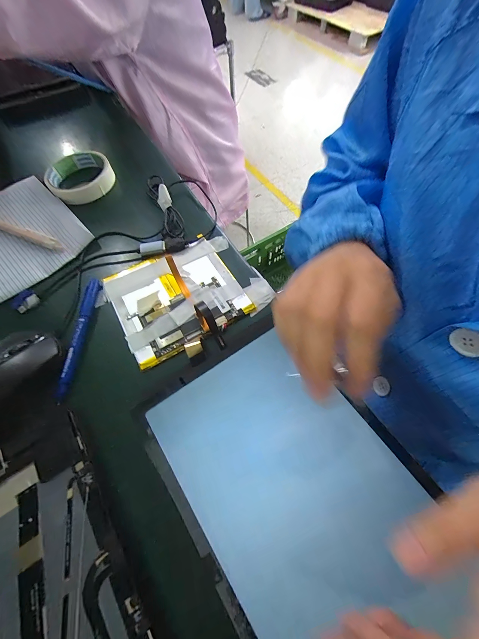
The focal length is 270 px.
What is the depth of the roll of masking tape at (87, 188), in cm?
38.4
